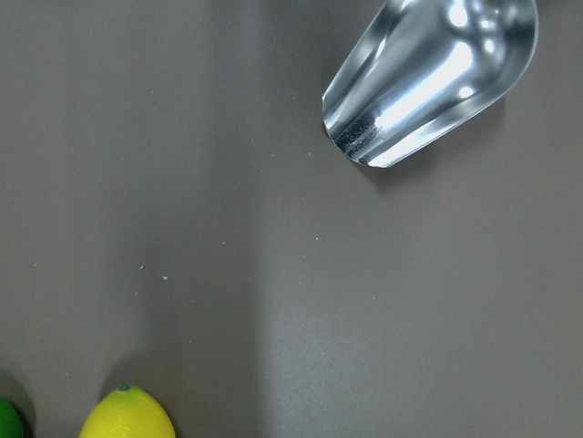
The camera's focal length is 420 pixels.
I'm wondering how far the spot at (411,118) is from the spot at (536,235).
1. 24.1 cm
2. 13.1 cm
Answer: 2.
From where this photo was taken, how far away is the spot at (334,274)?
1. 32.0 cm
2. 50.5 cm
Answer: 1.
What's the distance from my viewpoint to the spot at (34,147)?
1. 32.3 cm
2. 19.7 cm
3. 12.0 cm
Answer: 1.
Please tell me the depth of the spot at (120,99) as seen from the camera.
1. 31.9 cm
2. 18.7 cm
Answer: 1.
